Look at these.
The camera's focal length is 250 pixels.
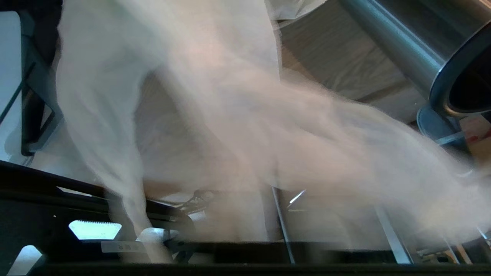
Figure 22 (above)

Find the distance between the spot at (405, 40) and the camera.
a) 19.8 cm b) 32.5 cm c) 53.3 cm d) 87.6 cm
b
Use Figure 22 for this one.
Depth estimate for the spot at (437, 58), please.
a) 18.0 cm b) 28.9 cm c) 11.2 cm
b
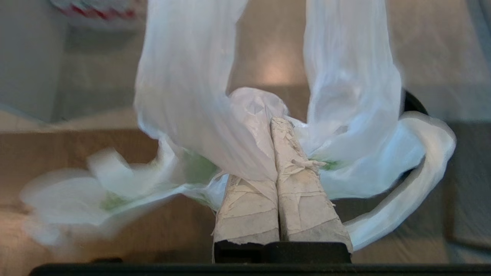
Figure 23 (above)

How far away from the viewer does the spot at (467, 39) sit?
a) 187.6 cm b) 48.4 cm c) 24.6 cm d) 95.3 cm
d
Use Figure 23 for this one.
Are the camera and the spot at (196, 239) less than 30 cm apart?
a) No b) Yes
a
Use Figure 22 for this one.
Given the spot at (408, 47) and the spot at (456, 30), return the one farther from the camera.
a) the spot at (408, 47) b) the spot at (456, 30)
a
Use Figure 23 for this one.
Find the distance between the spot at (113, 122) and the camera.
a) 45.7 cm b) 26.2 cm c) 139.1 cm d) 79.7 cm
d
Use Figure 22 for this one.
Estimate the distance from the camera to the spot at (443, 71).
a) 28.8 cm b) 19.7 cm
a
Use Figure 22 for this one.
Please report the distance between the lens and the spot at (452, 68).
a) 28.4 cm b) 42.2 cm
a
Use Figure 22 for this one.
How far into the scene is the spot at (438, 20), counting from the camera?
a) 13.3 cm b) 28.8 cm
b
